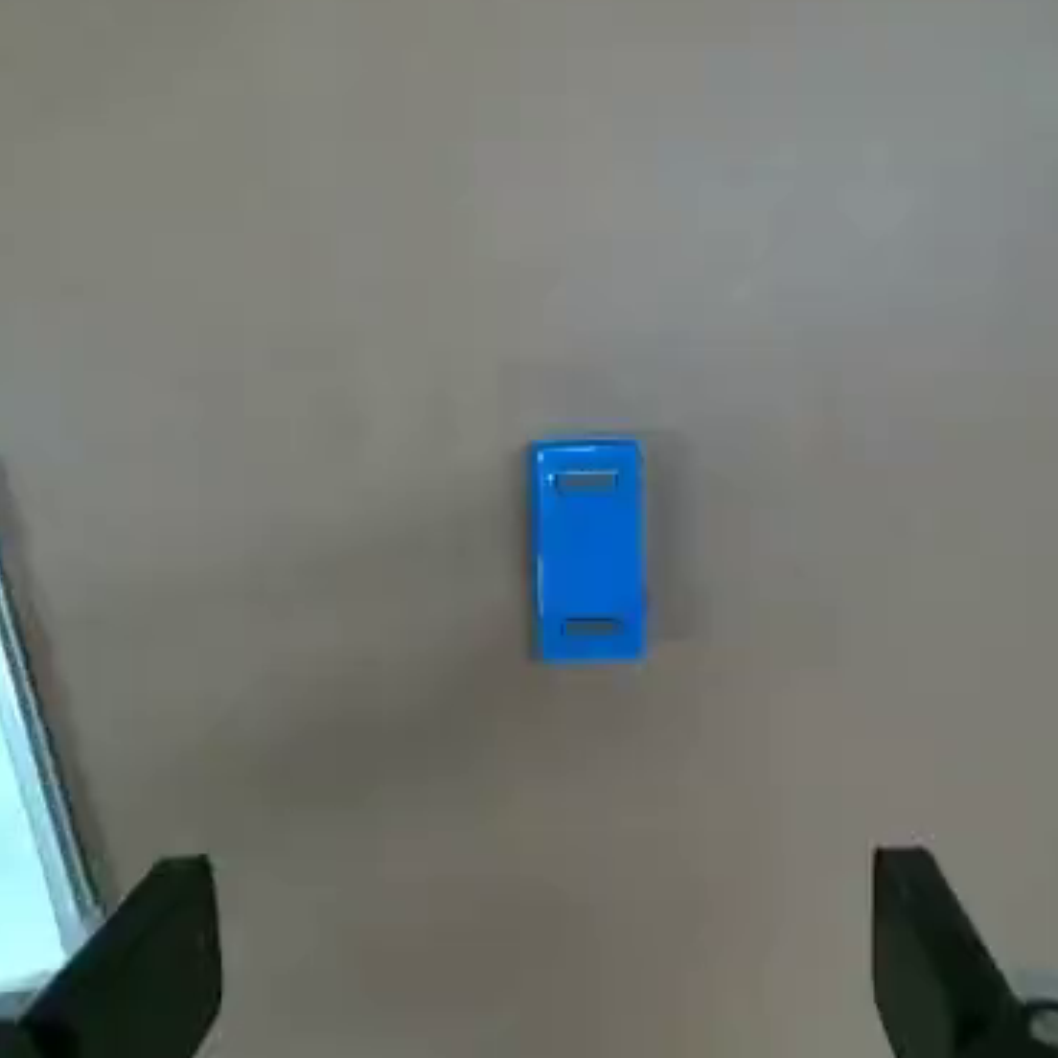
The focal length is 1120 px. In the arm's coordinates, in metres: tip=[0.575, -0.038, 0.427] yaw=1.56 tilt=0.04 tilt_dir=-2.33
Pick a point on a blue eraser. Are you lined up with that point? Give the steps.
Blue eraser: at (585, 478)
Spot straight below the gripper: (622, 508)
Offset right in the picture ≈ -0.018 m
Offset up in the picture ≈ 0.015 m
Picture right, in the arm's axes = (cos(yaw), sin(yaw)) = (cos(1.56), sin(1.56)) = (0.011, 1.000)
Picture up, in the arm's axes = (-sin(yaw), cos(yaw)) = (-1.000, 0.011)
Move = offset right * picture right + offset up * picture up = -0.018 * (0.011, 1.000) + 0.015 * (-1.000, 0.011) = (-0.015, -0.018) m
New position = tip + move = (0.575, -0.038) + (-0.015, -0.018) = (0.560, -0.056) m
Distance to move = sqrt((-0.015)^2 + (-0.018)^2) = 0.023 m
Lined up (within 0.02 m)? 0.023 >= 0.02, so no
